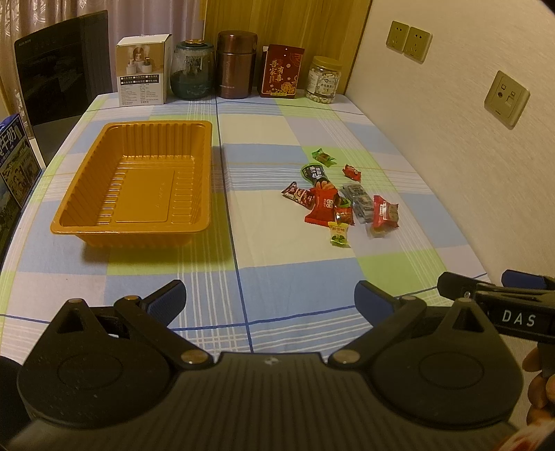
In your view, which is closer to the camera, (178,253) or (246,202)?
(178,253)

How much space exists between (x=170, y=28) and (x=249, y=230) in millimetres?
1447

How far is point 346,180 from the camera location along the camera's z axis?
493 millimetres

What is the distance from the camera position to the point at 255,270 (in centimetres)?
33.1

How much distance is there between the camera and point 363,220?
0.418 metres

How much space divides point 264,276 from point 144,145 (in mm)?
338

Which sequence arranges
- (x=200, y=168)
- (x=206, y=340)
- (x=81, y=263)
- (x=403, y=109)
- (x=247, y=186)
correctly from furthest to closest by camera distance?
(x=403, y=109) > (x=247, y=186) > (x=200, y=168) > (x=81, y=263) > (x=206, y=340)

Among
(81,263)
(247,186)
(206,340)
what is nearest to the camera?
(206,340)

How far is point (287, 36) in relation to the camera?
65.3cm

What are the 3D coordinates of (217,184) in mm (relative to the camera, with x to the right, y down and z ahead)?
(-91, -59, 432)

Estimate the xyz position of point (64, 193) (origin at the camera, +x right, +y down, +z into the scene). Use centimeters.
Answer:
(-37.0, -4.6, 35.5)

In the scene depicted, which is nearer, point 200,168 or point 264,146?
point 200,168

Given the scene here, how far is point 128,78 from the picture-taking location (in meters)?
0.524

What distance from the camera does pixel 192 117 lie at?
0.581 metres

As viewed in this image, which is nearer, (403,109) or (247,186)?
(247,186)

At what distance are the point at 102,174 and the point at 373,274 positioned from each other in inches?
18.20

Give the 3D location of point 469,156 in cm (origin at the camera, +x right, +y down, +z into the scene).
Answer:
(41.6, -13.0, 41.0)

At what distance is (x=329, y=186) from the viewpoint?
0.427 metres

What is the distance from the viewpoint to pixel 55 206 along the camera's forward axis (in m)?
0.332

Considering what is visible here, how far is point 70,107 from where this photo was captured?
663mm

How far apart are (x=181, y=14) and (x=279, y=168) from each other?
4.400 feet

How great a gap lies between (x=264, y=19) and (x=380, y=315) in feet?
2.631

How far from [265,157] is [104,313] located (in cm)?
45.5
